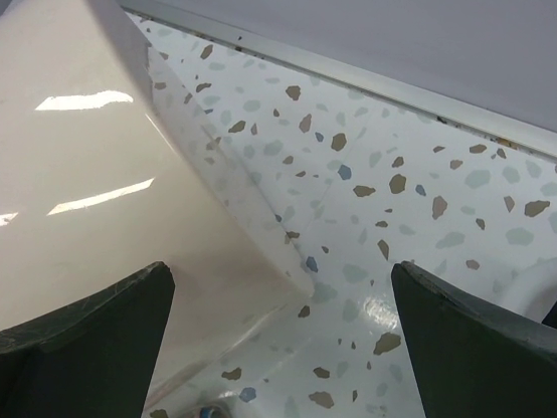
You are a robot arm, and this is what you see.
1. How far from the camera would you say pixel (x=393, y=253) is?
13.3 inches
2. Measure pixel (x=349, y=78) to pixel (x=535, y=344), straight line.
14.9 inches
3. Which is the more distant of pixel (x=390, y=136) and pixel (x=535, y=344)?
pixel (x=390, y=136)
4. Please report the distance between the lens and pixel (x=349, y=78).
16.3 inches
5. Camera-wise, pixel (x=440, y=196) or pixel (x=101, y=74), which is closer?
pixel (x=101, y=74)
6. Check: pixel (x=39, y=30) nearer than 9 inches to camera?
yes
